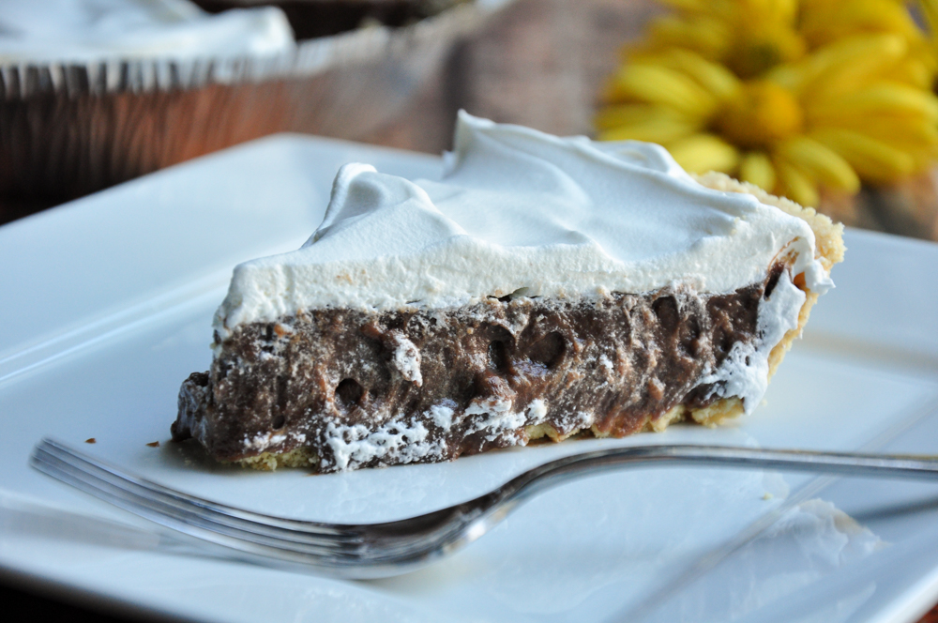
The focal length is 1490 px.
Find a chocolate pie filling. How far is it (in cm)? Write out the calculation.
Pixel: (463, 376)
Endpoints: (182, 409), (754, 334)
Span in the image = sqrt((754 - 182)^2 + (409 - 334)^2) = 577 px
Physical span: about 9.4 cm
Distance = focal length * physical span / span in the image = 1490 * 9.4 / 577 = 24.3 cm
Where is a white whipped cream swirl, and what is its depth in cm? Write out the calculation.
Pixel: (521, 230)
Endpoints: (234, 272), (802, 220)
Span in the image = sqrt((802 - 234)^2 + (272 - 220)^2) = 570 px
Physical span: about 9.5 cm
Distance = focal length * physical span / span in the image = 1490 * 9.5 / 570 = 24.8 cm
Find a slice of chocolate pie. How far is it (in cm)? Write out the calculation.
Pixel: (506, 306)
Endpoints: (182, 386), (839, 240)
Span in the image = sqrt((839 - 182)^2 + (386 - 240)^2) = 673 px
Physical span: about 11.1 cm
Distance = focal length * physical span / span in the image = 1490 * 11.1 / 673 = 24.6 cm
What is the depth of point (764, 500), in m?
0.23
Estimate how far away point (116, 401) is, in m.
0.25
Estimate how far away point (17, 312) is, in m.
0.27
